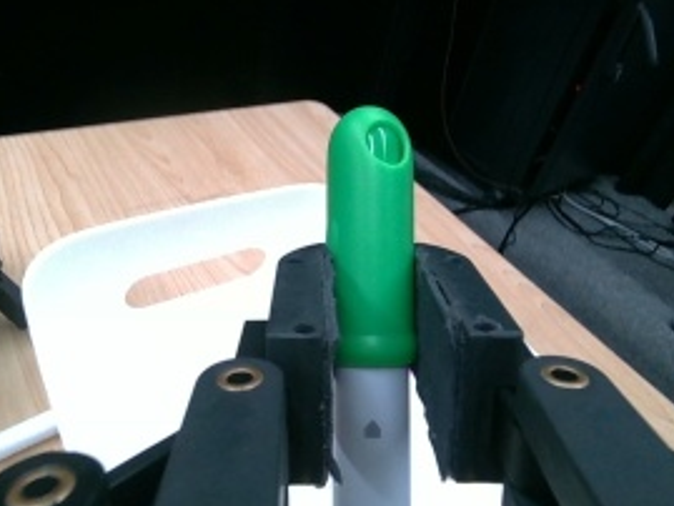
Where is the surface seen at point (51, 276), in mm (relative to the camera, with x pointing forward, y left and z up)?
(231, 123, -10)

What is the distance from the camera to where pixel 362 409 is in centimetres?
9.6

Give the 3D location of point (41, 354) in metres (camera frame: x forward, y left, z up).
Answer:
(0.190, 0.105, -0.036)

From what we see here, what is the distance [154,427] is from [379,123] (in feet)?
0.948

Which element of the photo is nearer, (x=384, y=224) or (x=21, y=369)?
(x=384, y=224)

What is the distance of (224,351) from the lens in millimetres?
356

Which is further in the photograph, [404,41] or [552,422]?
[404,41]

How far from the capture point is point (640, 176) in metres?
2.132

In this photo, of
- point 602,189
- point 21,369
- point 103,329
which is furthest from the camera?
point 602,189

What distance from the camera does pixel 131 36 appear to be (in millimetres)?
1110

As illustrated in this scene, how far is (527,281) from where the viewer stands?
518mm

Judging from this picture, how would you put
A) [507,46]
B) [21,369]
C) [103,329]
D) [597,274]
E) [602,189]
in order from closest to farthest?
[103,329] < [21,369] < [507,46] < [597,274] < [602,189]

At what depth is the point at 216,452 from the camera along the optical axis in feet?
0.184

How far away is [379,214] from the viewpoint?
10.2cm

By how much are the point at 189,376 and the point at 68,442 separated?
0.183 meters

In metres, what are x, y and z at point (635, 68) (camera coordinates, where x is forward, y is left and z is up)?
(1.648, -0.896, 0.554)

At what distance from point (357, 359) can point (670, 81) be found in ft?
7.252

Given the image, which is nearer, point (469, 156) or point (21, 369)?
point (21, 369)

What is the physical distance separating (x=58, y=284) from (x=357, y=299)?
0.188 metres

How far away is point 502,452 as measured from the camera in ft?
0.249

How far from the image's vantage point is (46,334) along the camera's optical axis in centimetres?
20.0

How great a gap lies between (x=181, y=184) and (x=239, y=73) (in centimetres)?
88.3

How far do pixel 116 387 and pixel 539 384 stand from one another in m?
0.295
